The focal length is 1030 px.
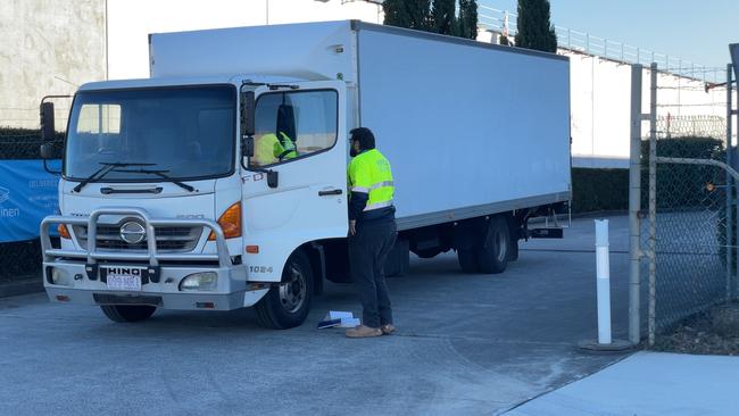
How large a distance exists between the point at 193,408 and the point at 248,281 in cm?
270

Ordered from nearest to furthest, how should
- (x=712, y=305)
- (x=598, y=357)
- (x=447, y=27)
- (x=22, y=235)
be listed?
(x=598, y=357), (x=712, y=305), (x=22, y=235), (x=447, y=27)

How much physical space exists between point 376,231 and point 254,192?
4.22 feet

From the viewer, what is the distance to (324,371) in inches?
344

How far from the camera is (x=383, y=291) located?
34.2 ft

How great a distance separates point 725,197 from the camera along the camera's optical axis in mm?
10719

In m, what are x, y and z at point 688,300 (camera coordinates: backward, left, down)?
(-10.91, -3.38, 0.98)

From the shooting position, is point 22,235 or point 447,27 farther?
point 447,27

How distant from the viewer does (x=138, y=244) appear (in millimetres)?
9898

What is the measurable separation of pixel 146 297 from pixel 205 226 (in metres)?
0.96

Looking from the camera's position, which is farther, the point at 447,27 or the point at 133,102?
the point at 447,27

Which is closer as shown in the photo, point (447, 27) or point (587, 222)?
point (447, 27)

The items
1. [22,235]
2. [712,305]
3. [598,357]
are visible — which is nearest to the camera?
[598,357]

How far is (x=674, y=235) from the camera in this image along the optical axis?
10250 mm

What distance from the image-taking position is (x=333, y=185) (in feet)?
34.5

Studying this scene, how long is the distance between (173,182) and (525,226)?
8176 millimetres

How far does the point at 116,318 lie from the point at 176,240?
2.09m

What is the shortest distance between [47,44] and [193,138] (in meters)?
13.7

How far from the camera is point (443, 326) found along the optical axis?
10.9m

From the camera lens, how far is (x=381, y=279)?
10461 mm

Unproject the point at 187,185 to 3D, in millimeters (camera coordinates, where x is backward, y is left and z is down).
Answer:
(-9789, 1736, -211)

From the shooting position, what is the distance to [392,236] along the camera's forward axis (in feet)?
34.3

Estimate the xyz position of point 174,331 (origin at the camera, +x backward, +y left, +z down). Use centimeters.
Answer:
(-1093, 207, 131)
